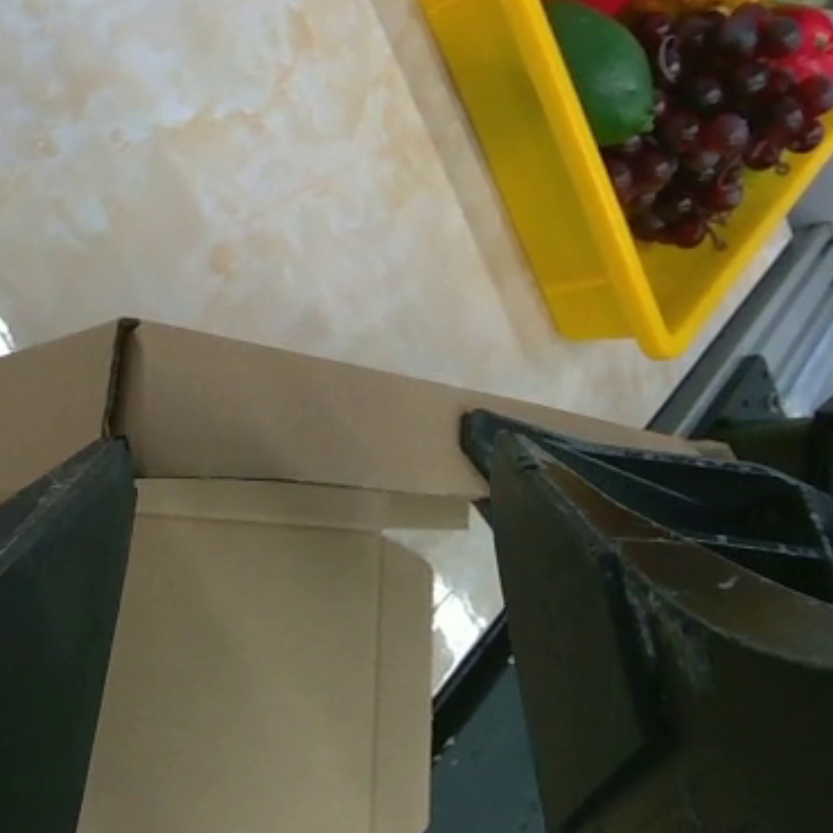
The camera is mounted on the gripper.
**Left or right of the claw is the box located at (262, 737)? Use a full sentence.**
Aligning the TCP with the box located at (262, 737) requires a shift to the left.

**How far ahead of your fingertips is the yellow tray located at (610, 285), counting only the way the gripper faces? Use a full sentence.**
The along-axis distance from the fingertips to the yellow tray works out to 21.5 cm.

